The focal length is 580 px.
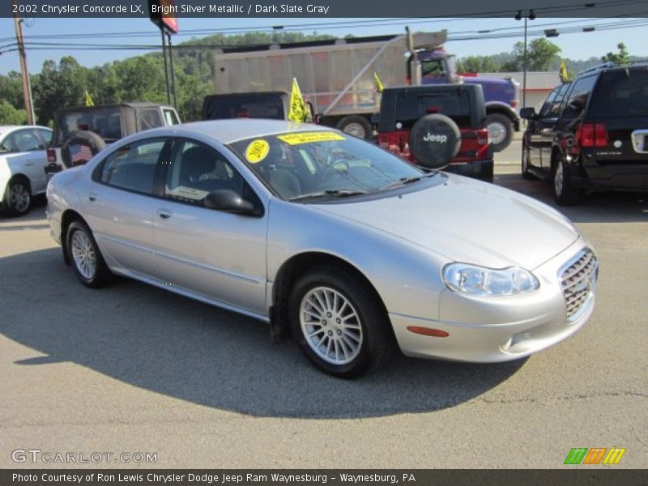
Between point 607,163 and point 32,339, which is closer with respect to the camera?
point 32,339

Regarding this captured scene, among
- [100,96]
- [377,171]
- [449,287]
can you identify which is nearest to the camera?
[449,287]

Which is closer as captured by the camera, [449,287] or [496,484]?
[496,484]

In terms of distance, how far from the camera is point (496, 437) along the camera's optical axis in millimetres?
2875

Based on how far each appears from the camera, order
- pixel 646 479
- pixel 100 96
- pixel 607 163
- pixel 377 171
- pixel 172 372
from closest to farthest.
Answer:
pixel 646 479, pixel 172 372, pixel 377 171, pixel 607 163, pixel 100 96

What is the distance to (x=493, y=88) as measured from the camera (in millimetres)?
18312

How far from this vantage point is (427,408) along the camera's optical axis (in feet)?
10.4

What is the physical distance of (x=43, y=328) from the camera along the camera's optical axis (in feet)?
15.0

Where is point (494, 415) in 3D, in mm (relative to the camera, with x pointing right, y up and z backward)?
(901, -910, -3078)

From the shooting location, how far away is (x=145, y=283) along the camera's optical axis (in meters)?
4.96

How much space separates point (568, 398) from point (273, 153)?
8.14 feet

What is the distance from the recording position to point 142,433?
3.04m

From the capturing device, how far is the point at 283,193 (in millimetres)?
3855

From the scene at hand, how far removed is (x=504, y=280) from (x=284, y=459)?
4.71 feet

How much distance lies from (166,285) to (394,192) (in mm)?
1946

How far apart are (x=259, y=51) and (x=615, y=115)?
1190 cm

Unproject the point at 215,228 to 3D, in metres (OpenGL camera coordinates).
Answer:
(-0.74, 0.10, -3.99)

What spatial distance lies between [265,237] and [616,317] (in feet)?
8.74

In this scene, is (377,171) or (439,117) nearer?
(377,171)

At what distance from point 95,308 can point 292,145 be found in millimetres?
2246

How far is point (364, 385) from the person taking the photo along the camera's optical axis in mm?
3428

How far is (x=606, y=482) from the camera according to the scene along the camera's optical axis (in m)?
2.55

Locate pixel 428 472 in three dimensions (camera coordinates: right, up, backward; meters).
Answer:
(0.48, -1.05, -2.65)
